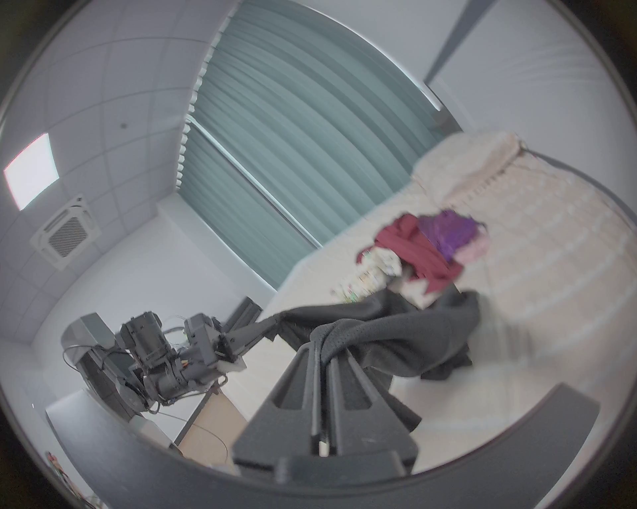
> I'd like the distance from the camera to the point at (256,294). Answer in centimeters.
298.3 centimeters
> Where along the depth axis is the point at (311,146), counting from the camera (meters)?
1.451 meters
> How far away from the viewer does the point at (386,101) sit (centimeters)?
101.6 centimeters
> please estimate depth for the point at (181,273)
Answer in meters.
2.516 meters
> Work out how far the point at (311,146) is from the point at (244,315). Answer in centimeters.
264.1 centimeters
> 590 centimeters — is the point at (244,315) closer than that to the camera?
yes
